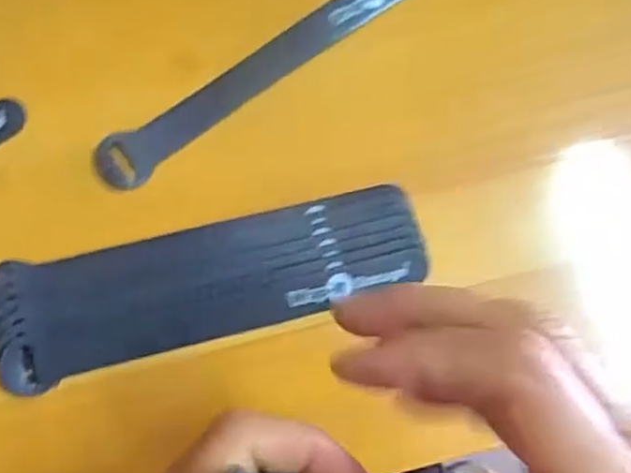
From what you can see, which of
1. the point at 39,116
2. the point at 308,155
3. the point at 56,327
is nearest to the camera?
the point at 56,327

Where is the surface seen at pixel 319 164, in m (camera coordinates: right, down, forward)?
(0.001, -0.040, 0.394)

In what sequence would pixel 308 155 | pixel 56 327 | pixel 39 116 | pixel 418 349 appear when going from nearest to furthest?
pixel 418 349 < pixel 56 327 < pixel 39 116 < pixel 308 155

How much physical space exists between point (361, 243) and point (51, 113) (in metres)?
0.165

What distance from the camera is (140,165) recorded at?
1.055 feet

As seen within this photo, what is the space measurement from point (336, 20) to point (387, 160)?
3.50 inches

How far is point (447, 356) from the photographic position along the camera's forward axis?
160mm

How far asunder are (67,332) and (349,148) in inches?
7.56

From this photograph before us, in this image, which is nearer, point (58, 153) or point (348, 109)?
point (58, 153)

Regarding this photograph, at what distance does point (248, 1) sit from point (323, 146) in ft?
0.286

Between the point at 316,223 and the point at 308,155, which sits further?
the point at 308,155

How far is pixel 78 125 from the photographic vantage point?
328 mm

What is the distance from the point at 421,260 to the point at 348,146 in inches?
4.03

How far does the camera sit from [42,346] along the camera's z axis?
0.292 m

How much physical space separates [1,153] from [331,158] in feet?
0.590

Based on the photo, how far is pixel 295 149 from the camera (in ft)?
1.271

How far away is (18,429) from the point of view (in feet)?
0.964

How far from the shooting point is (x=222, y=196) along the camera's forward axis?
369 mm

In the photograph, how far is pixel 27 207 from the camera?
0.319 meters

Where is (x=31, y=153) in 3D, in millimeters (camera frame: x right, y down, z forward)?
(-140, -42, 321)

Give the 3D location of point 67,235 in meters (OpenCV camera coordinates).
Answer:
(-0.125, -0.001, 0.326)

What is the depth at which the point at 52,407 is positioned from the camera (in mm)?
294

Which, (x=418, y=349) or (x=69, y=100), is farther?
(x=69, y=100)
